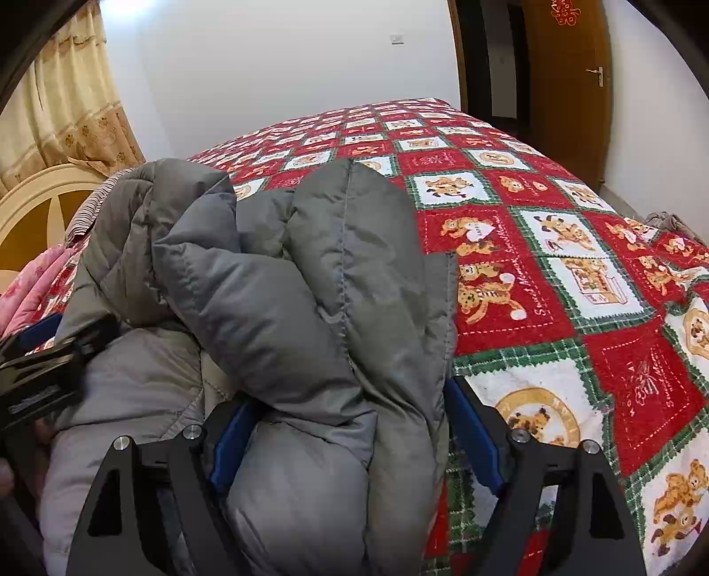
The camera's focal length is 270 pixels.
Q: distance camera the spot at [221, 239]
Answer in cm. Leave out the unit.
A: 9.8
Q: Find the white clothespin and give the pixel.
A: No white clothespin in this image
